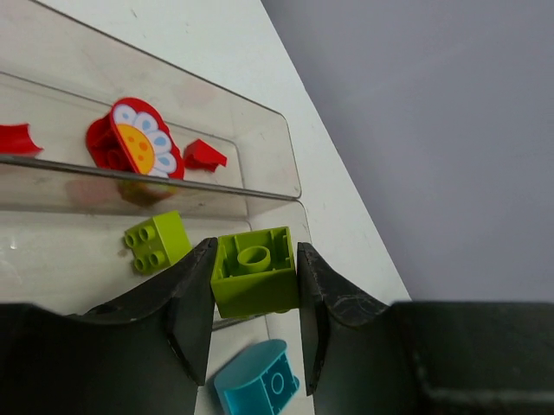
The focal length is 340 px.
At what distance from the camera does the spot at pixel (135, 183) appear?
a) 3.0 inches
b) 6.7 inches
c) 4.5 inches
b
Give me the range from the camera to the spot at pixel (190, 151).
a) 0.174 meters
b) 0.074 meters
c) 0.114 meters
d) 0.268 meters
d
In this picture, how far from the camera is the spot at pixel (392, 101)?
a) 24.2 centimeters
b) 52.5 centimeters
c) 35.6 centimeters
b
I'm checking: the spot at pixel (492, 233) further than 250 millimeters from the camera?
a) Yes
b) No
a
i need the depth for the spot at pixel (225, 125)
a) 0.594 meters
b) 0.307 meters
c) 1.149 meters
b
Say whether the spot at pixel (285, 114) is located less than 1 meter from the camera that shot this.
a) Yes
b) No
a
